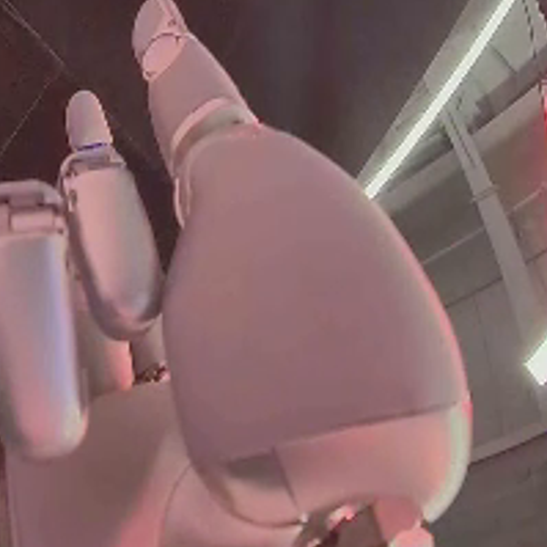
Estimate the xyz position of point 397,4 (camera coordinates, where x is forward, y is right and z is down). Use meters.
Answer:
(1.101, 0.457, -0.703)

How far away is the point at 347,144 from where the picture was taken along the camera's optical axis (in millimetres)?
1380

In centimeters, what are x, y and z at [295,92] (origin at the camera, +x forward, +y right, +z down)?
(118.4, 8.5, -48.1)

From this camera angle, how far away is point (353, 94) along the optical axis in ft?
4.121

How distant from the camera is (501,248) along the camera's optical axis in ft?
7.570

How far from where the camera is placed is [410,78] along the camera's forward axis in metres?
1.281

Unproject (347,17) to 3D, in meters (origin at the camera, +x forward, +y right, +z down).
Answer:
(1.078, 0.267, -0.645)

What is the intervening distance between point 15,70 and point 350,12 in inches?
40.13

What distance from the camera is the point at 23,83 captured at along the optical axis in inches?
27.72

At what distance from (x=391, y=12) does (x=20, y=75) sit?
1.173 meters

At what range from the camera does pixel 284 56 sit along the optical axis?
109.4cm

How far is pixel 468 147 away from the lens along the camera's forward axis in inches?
99.91

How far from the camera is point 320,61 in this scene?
1.143 meters

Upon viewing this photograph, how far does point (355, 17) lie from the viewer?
3.569ft
